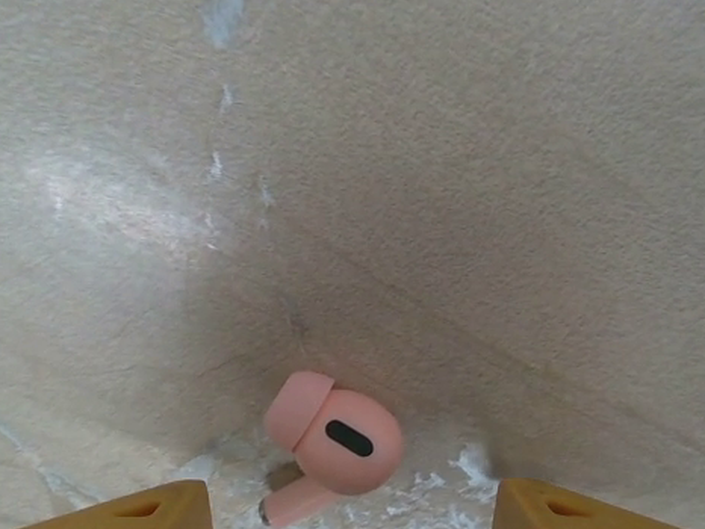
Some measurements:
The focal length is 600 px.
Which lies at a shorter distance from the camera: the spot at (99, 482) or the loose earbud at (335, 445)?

the loose earbud at (335, 445)

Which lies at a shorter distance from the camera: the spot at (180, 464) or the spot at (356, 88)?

the spot at (356, 88)

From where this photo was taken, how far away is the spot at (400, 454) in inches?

3.6 in

